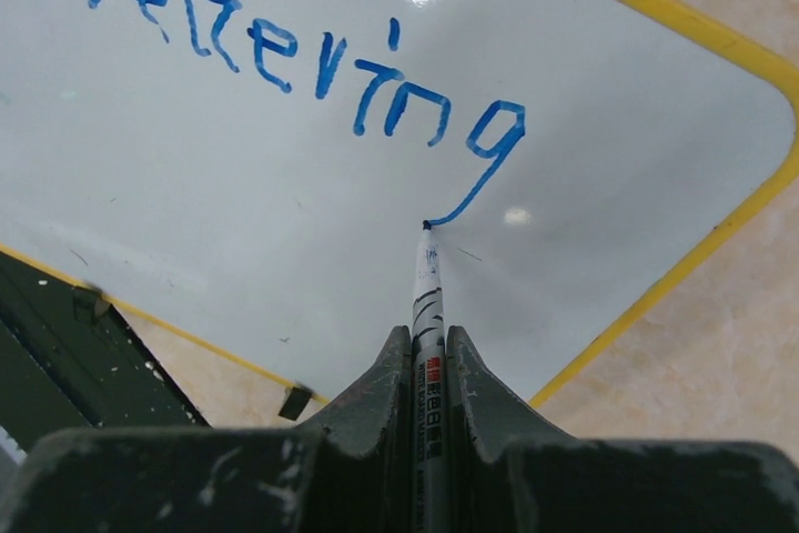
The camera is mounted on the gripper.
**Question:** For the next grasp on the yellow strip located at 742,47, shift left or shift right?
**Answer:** right

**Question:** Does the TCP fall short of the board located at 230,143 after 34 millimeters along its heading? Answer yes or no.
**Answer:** yes

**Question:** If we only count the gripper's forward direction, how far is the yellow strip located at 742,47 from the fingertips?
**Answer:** 50 millimeters

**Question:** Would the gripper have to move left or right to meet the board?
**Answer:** left

